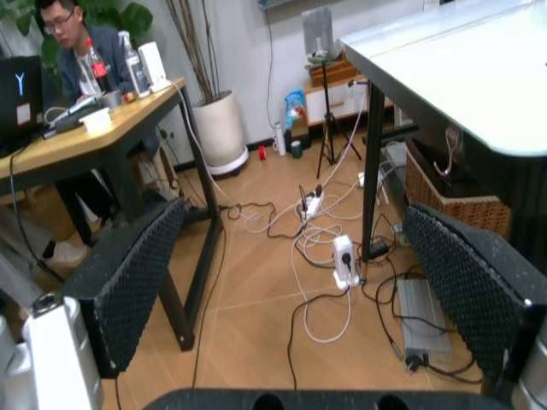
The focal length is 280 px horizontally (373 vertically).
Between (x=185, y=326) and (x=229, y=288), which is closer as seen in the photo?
(x=185, y=326)

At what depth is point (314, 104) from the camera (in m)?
2.197

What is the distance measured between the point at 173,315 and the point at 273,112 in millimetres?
1762

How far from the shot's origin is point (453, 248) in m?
0.082

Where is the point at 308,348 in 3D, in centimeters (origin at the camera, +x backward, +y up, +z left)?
(-103.5, -40.2, -13.0)

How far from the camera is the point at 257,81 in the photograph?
7.996 feet

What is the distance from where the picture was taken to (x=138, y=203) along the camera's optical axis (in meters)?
0.939

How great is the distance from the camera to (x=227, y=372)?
3.427 ft

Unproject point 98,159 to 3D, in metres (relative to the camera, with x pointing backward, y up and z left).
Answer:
(-0.864, 0.107, 0.548)

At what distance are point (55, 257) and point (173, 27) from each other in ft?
5.379

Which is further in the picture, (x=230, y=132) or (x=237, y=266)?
(x=230, y=132)

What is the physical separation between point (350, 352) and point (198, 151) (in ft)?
3.534

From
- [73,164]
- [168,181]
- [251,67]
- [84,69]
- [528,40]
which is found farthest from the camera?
[251,67]

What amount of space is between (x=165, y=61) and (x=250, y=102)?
0.792m

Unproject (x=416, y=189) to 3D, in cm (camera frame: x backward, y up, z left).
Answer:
(-115.3, 4.8, -59.7)

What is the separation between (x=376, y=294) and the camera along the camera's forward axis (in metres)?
1.131

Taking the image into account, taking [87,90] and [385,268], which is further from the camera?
[87,90]

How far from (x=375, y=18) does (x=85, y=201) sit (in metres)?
2.331

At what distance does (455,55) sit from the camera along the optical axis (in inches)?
15.44

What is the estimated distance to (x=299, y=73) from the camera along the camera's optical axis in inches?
95.00

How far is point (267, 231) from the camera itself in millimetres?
1650

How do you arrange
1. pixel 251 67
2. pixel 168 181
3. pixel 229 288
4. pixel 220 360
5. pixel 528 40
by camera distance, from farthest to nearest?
1. pixel 251 67
2. pixel 168 181
3. pixel 229 288
4. pixel 220 360
5. pixel 528 40

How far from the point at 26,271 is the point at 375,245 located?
5.491ft
